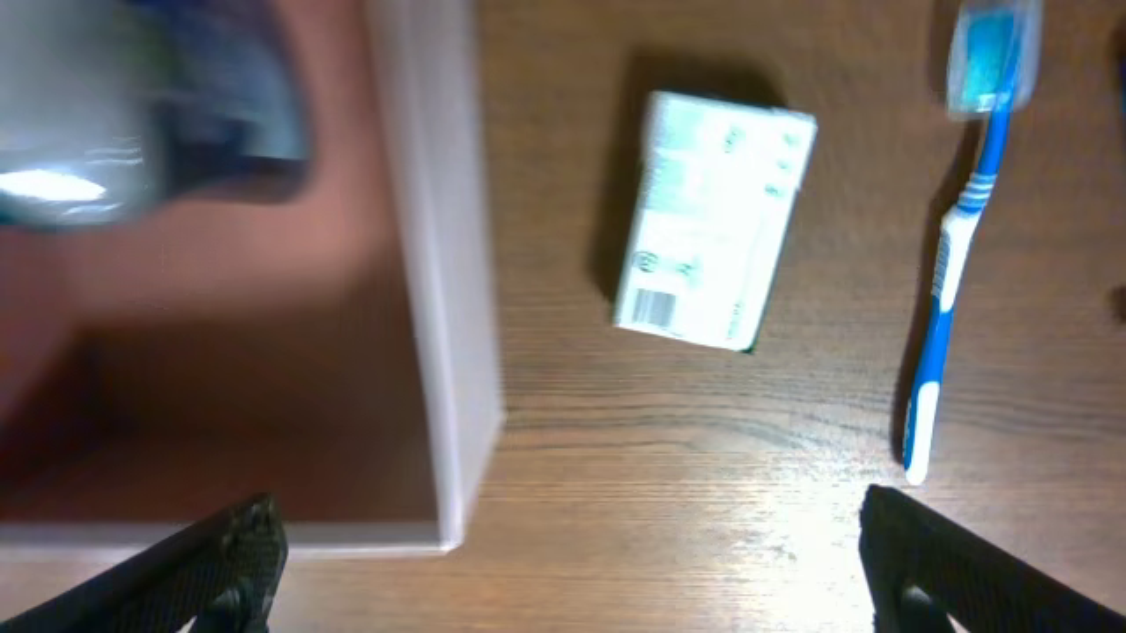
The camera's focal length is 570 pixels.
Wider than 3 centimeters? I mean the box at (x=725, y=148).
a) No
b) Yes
b
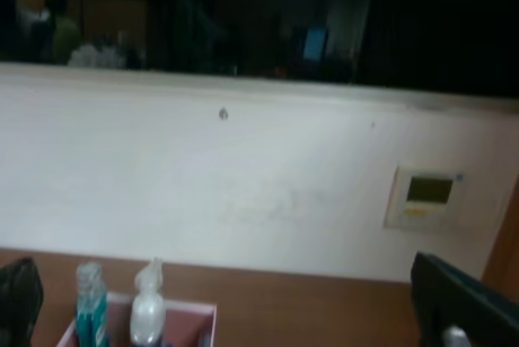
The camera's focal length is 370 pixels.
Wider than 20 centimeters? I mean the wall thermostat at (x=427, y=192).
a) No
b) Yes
a
